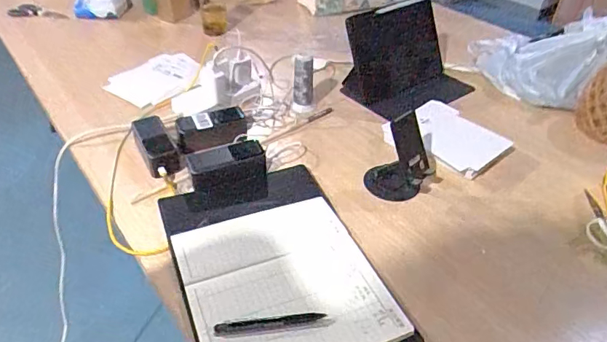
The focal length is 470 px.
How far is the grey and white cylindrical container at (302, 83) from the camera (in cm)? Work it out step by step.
Opposite edges: (304, 54), (301, 114)
True size ≈ 12.3 cm
Size in pixels = √((304 − 301)² + (114 − 54)²) = 60 px
Depth = focal length × true size ÷ size in pixels = 470 × 12.3 ÷ 60 = 96.3 cm
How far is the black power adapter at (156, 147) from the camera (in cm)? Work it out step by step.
Opposite edges: (143, 117), (170, 175)
True size ≈ 11.4 cm
Size in pixels = √((170 − 143)² + (175 − 117)²) = 64 px
Depth = focal length × true size ÷ size in pixels = 470 × 11.4 ÷ 64 = 83.7 cm
